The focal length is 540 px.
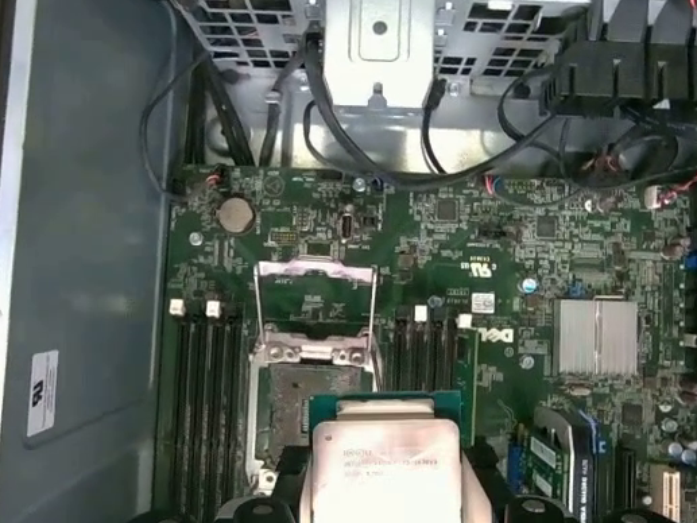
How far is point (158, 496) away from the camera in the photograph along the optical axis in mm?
304

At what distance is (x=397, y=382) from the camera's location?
30.2 centimetres

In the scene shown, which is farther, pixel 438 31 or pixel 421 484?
pixel 438 31

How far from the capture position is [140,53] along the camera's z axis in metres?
0.273

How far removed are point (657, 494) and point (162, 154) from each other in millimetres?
336

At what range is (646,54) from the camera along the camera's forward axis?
0.239 meters

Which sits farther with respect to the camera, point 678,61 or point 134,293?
point 134,293

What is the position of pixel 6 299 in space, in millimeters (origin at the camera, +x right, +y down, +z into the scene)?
(-105, 12, 165)

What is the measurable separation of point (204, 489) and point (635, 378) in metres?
0.254

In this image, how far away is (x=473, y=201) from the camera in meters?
0.311

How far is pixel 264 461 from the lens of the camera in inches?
11.90

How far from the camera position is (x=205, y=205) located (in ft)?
1.037

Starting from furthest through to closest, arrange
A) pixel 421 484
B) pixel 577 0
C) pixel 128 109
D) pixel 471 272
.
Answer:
1. pixel 471 272
2. pixel 128 109
3. pixel 577 0
4. pixel 421 484

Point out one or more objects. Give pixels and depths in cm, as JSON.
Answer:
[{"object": "cpu cover", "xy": [318, 294], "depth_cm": 31.0}]

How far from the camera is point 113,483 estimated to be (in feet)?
0.871

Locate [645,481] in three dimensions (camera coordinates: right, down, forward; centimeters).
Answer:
(16.7, 12.4, 29.6)

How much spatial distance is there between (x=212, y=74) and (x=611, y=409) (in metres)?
0.305

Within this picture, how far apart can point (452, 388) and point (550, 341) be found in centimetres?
6.3
